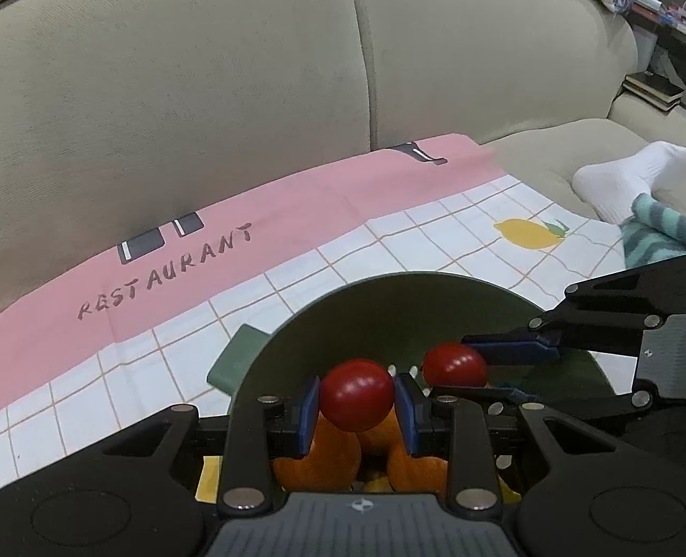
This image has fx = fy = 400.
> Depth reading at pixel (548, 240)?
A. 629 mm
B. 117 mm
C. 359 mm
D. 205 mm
C
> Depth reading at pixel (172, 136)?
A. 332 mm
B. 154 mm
A
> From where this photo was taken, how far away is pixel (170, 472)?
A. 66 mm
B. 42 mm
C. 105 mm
A
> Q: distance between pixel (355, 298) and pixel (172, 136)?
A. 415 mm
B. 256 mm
B
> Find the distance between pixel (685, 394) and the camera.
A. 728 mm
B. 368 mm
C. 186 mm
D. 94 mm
D
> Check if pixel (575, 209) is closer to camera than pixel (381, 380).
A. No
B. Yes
A
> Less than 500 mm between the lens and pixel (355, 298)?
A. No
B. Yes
B
